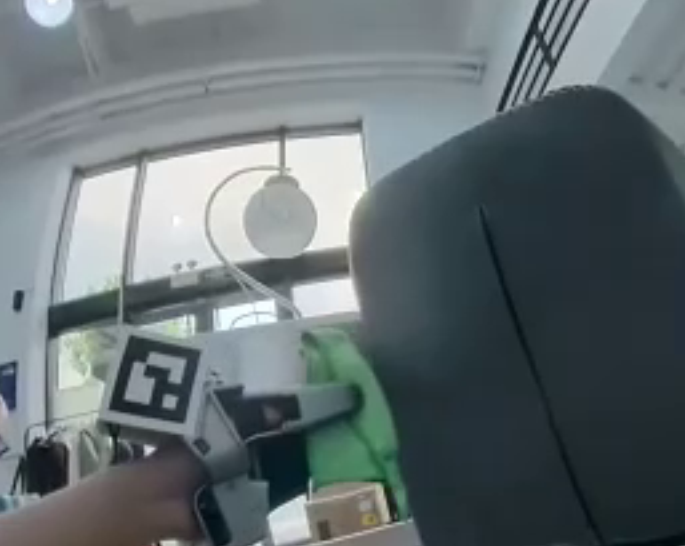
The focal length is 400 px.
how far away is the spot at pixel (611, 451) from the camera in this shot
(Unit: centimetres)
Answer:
25.1 centimeters
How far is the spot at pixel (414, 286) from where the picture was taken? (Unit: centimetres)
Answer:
39.1 centimeters
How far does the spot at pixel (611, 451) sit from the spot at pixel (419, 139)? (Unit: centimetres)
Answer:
470.8 centimeters
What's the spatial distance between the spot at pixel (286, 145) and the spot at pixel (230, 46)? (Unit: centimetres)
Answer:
125.7 centimeters
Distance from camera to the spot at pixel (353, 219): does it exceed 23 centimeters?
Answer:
yes
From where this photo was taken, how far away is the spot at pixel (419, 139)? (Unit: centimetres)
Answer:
461.9 centimeters
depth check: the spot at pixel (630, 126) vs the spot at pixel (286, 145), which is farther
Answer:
the spot at pixel (286, 145)
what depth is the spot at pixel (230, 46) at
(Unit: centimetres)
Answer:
465.7 centimeters
